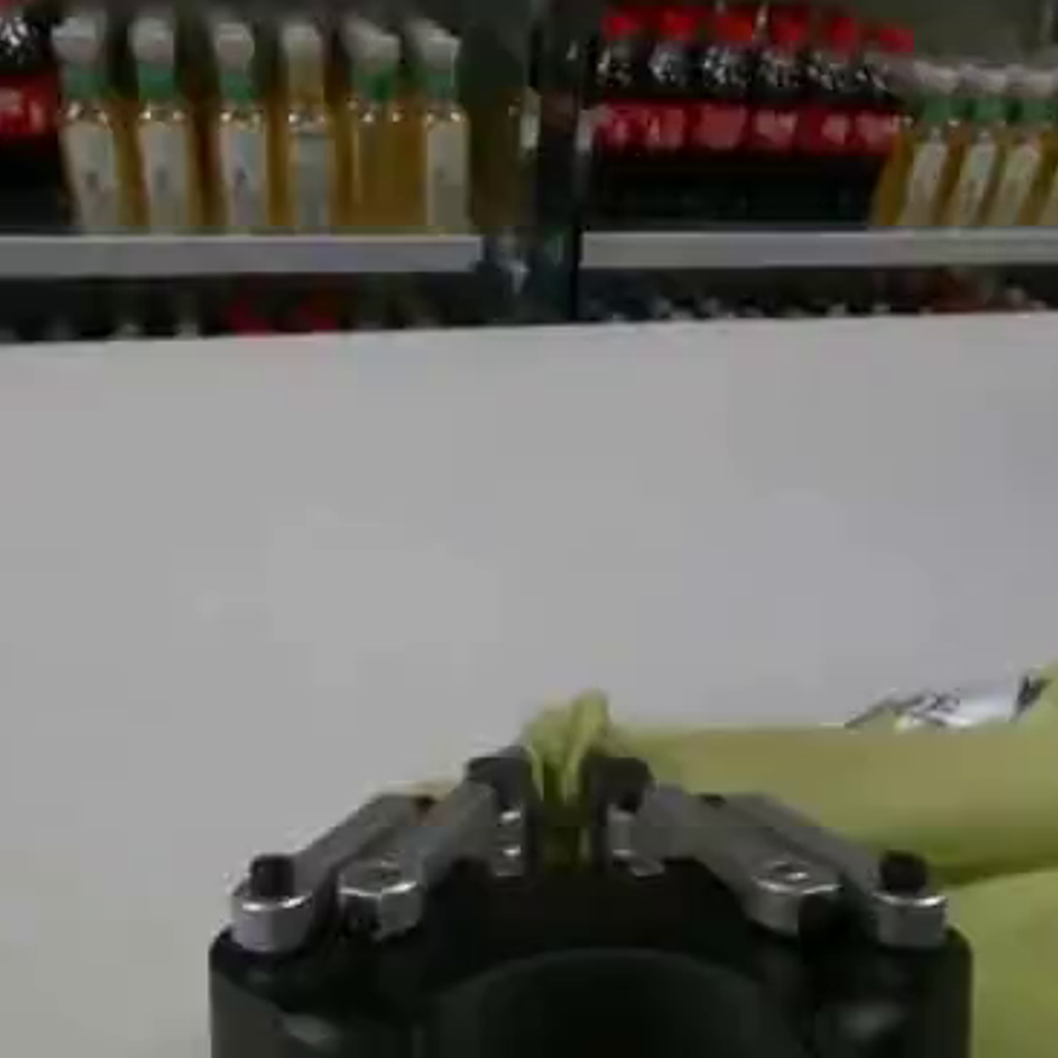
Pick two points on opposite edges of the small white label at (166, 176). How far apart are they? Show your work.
True size ≈ 10.7 cm
Opposite edges: (161, 124), (173, 233)
Size in the image = √((173 − 161)² + (233 − 124)²) = 110 px
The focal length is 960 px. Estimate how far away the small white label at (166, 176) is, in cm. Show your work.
Depth = focal length × true size ÷ size in the image = 960 × 10.7 ÷ 110 = 93.4 cm
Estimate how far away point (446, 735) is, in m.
0.289
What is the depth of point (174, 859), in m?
0.243
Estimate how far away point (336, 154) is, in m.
1.026
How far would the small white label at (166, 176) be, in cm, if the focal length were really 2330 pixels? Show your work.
Depth = focal length × true size ÷ size in the image = 2330 × 10.7 ÷ 110 = 226.6 cm
